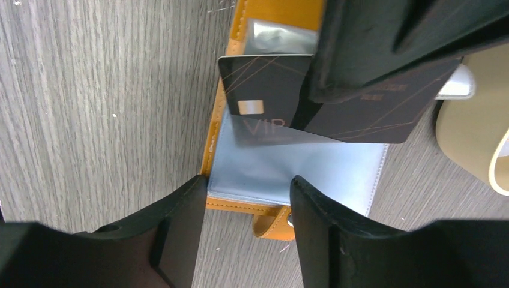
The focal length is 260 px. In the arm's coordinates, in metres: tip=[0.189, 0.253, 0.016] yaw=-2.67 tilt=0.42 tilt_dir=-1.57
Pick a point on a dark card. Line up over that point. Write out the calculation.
Dark card: pixel (375, 118)
Spot straight below the gripper: (246, 178)
Gap right in the image ≈ 0.054 m
Gap up in the image ≈ 0.043 m
Image right, in the arm's axes = (cos(yaw), sin(yaw)) = (cos(-2.67), sin(-2.67)) = (-0.891, -0.454)
Image up, in the arm's axes = (-sin(yaw), cos(yaw)) = (0.454, -0.891)
Move = gap right × image right + gap up × image up = 0.054 × (-0.891, -0.454) + 0.043 × (0.454, -0.891) = (-0.029, -0.063) m
Target = tip + move = (0.189, 0.253) + (-0.029, -0.063) = (0.160, 0.190) m
Length of the move = √((-0.029)² + (-0.063)²) = 0.069 m
Lined up before the move (within 0.02 m)? 0.069 ≥ 0.02, so no
